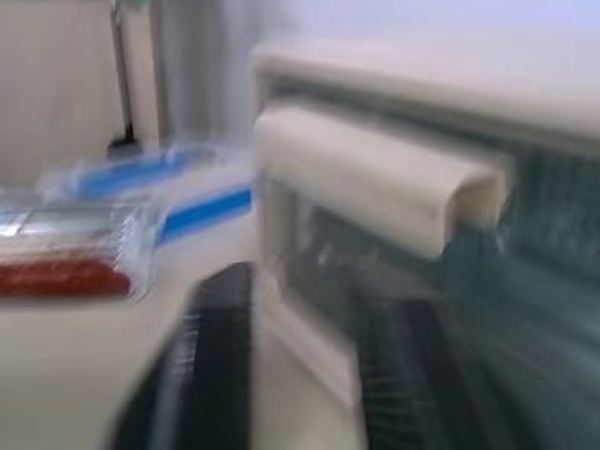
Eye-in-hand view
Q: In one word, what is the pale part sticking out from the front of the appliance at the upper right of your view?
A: Handle
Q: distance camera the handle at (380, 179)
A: 22.3 cm
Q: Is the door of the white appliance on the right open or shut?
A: It looks shut
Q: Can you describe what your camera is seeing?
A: A blurry view of my dark gripper fingers near the handle of a white appliance with a dark glass front, with clear plastic packages with red and blue parts on the pale surface to the left.
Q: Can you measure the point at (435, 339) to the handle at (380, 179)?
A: 15.5 cm
